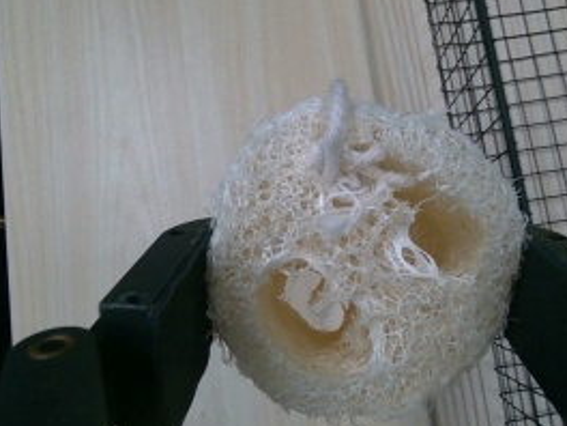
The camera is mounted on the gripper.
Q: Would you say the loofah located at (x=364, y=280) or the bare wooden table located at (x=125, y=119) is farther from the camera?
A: The bare wooden table.
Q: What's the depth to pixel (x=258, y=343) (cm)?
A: About 7.5 centimeters.
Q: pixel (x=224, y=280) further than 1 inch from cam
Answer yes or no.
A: Yes.
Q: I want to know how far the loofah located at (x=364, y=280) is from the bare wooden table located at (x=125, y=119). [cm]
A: About 22.5 centimeters.
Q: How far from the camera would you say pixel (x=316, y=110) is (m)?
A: About 0.069 meters.
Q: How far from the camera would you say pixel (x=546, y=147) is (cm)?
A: About 23.9 centimeters.
